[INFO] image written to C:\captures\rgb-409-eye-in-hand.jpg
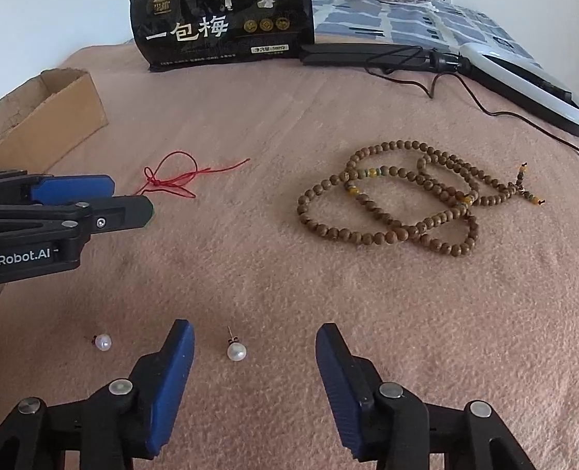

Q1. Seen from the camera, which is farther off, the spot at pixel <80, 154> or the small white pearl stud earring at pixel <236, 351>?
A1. Of the pair the spot at pixel <80, 154> and the small white pearl stud earring at pixel <236, 351>, the one farther out is the spot at pixel <80, 154>.

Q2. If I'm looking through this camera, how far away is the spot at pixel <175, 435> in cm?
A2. The spot at pixel <175, 435> has a depth from the camera of 11.0 cm.

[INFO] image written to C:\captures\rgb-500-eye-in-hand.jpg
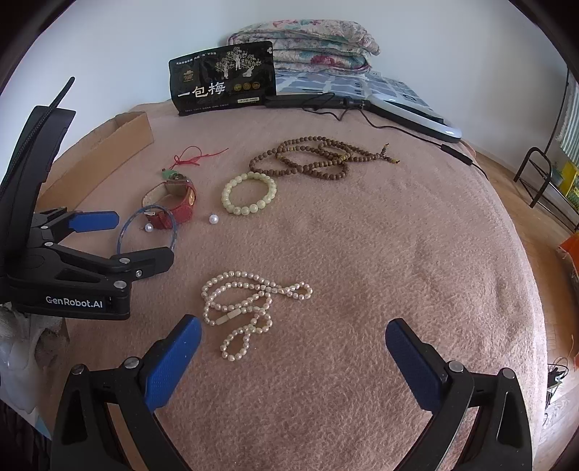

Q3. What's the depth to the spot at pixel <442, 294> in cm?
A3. In camera coordinates, the spot at pixel <442, 294> has a depth of 14.7 cm.

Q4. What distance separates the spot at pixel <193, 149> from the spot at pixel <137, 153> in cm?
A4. From the spot at pixel <193, 149> to the spot at pixel <137, 153> it is 13.3 cm.

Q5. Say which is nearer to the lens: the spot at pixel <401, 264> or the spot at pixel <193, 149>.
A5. When the spot at pixel <401, 264> and the spot at pixel <193, 149> are compared by distance to the camera, the closer is the spot at pixel <401, 264>.

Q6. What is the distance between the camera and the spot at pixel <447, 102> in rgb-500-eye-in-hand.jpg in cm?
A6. The picture puts the spot at pixel <447, 102> in rgb-500-eye-in-hand.jpg at a depth of 101.0 cm.

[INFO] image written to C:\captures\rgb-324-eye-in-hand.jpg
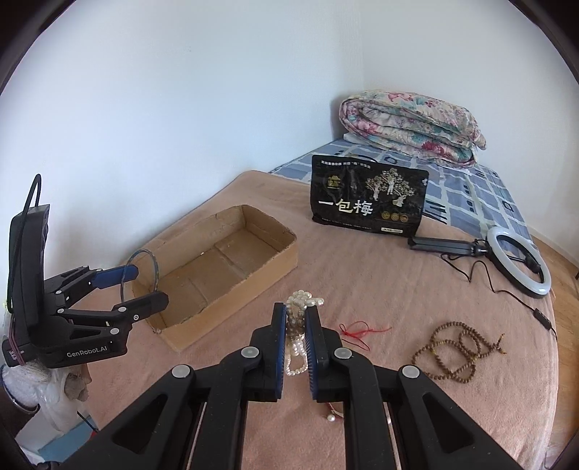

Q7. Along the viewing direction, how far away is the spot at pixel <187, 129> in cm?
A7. The z-distance from the camera to the spot at pixel <187, 129> is 45.0 cm.

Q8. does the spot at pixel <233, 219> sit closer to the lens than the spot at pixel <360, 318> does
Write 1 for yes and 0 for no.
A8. 0

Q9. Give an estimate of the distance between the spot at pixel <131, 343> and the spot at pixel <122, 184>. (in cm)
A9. The actual distance between the spot at pixel <131, 343> and the spot at pixel <122, 184> is close to 33.0 cm.

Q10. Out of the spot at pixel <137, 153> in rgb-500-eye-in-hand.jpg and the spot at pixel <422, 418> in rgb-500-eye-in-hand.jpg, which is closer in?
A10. Between the spot at pixel <137, 153> in rgb-500-eye-in-hand.jpg and the spot at pixel <422, 418> in rgb-500-eye-in-hand.jpg, the one that comes first in depth is the spot at pixel <422, 418> in rgb-500-eye-in-hand.jpg.

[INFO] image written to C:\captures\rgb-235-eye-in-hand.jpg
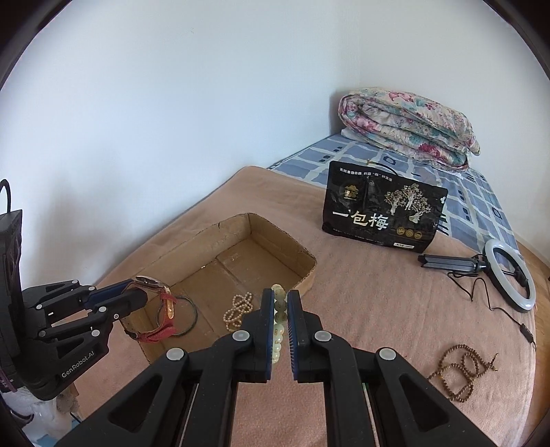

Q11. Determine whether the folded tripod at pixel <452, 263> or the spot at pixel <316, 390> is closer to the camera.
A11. Comparing how far the folded tripod at pixel <452, 263> and the spot at pixel <316, 390> are from the camera, the nearer is the spot at pixel <316, 390>.

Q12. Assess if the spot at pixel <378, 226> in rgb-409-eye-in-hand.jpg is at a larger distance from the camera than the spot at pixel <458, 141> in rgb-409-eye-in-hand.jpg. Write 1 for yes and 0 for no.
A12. 0

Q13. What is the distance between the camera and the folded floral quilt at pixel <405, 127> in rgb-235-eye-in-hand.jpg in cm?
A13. The distance from the camera to the folded floral quilt at pixel <405, 127> in rgb-235-eye-in-hand.jpg is 76.3 cm.

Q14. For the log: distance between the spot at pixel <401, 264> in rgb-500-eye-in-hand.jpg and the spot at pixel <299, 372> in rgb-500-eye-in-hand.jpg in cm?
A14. From the spot at pixel <401, 264> in rgb-500-eye-in-hand.jpg to the spot at pixel <299, 372> in rgb-500-eye-in-hand.jpg it is 11.4 cm.

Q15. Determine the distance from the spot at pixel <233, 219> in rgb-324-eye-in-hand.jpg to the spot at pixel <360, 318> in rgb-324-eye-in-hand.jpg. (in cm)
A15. distance from the spot at pixel <233, 219> in rgb-324-eye-in-hand.jpg to the spot at pixel <360, 318> in rgb-324-eye-in-hand.jpg is roughly 30.5 cm

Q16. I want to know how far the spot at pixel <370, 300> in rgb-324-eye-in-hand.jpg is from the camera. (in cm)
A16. Relative to the camera, the spot at pixel <370, 300> in rgb-324-eye-in-hand.jpg sits at a depth of 32.5 cm.

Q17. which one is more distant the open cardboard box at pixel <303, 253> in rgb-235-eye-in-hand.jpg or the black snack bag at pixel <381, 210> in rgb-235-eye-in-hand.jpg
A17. Depth comparison of the open cardboard box at pixel <303, 253> in rgb-235-eye-in-hand.jpg and the black snack bag at pixel <381, 210> in rgb-235-eye-in-hand.jpg: the farther is the black snack bag.

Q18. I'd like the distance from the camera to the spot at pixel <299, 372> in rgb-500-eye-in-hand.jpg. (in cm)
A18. Looking through the camera, the spot at pixel <299, 372> in rgb-500-eye-in-hand.jpg is about 11.9 cm away.

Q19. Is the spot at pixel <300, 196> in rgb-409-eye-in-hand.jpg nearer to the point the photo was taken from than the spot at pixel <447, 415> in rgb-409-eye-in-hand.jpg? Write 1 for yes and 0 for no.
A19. 0

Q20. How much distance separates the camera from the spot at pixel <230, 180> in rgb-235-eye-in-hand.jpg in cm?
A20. The distance from the camera to the spot at pixel <230, 180> in rgb-235-eye-in-hand.jpg is 56.3 cm.

